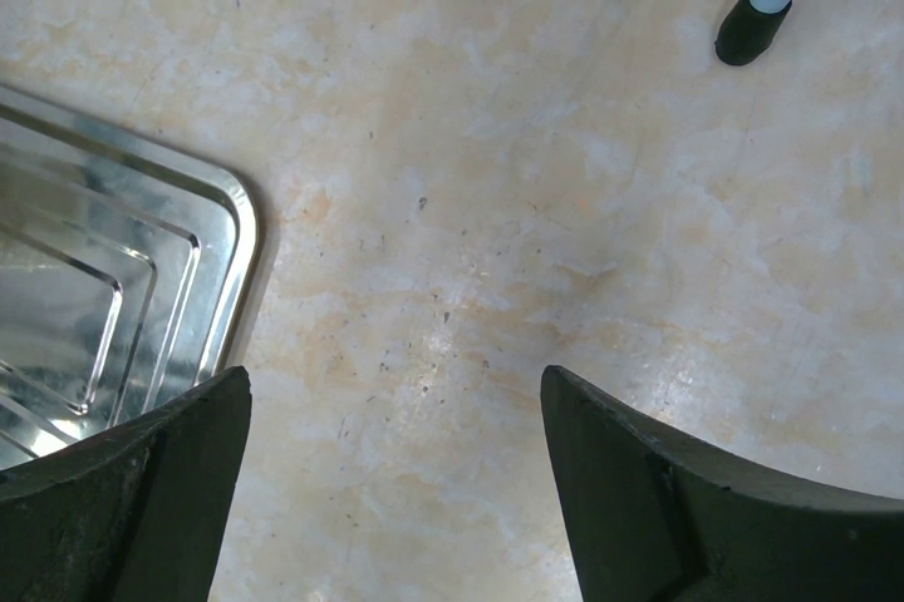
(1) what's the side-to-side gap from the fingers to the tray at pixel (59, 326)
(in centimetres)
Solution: left: 21.7 centimetres
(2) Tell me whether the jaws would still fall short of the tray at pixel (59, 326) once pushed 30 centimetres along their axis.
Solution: no
